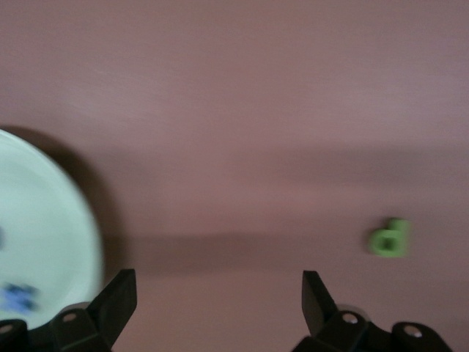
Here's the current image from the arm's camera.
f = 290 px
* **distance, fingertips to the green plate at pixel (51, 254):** 16.4 cm
